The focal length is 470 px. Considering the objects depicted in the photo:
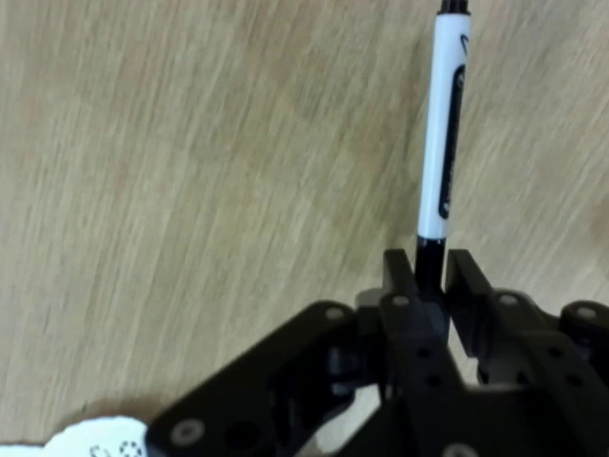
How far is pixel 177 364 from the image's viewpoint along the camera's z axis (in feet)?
0.70

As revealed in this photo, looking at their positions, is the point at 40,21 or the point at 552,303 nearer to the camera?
the point at 40,21

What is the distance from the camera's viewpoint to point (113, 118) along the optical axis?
0.589ft

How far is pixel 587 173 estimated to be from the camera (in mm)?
176

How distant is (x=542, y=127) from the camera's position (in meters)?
0.17

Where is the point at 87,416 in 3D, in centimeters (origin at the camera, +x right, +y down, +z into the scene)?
(-10.1, 8.8, 22.6)

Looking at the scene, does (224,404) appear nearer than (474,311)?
Yes

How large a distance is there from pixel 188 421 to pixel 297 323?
0.04 m

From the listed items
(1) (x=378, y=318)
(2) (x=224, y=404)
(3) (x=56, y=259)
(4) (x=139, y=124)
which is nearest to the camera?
(2) (x=224, y=404)

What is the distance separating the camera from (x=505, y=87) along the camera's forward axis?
0.17 m

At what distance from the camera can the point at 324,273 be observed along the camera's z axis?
0.641 ft

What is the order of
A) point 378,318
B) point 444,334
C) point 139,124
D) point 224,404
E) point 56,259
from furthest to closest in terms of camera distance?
point 56,259
point 139,124
point 444,334
point 378,318
point 224,404

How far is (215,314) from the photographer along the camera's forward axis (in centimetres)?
20.5

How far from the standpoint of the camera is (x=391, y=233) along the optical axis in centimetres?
18.8

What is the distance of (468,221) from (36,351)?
196 mm

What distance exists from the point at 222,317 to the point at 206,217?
4.6 cm

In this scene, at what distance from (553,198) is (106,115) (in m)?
0.17

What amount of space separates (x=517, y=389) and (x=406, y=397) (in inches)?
1.07

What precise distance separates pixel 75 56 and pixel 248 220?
8.4cm

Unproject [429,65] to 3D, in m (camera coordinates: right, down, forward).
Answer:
(0.045, -0.059, 0.166)

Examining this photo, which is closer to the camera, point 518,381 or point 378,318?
point 518,381

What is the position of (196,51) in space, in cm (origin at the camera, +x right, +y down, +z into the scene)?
(-3.8, -6.3, 16.9)

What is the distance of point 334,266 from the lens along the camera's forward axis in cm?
19.4
